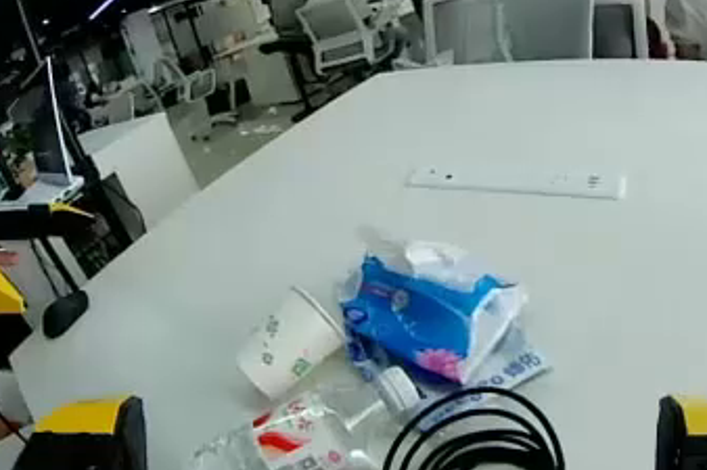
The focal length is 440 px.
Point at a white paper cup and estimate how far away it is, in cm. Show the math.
Location: (295, 339)
Opposite edges: (264, 322), (312, 369)
Apparent size = √((312 - 264)² + (369 - 322)²) = 67 px
Actual size ≈ 5.5 cm
Depth = focal length × actual size / apparent size = 440 × 5.5 / 67 = 36.1 cm
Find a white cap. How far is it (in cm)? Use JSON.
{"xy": [398, 387], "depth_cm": 30.2}
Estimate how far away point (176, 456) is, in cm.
31.6
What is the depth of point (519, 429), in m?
0.277
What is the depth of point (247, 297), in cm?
50.2
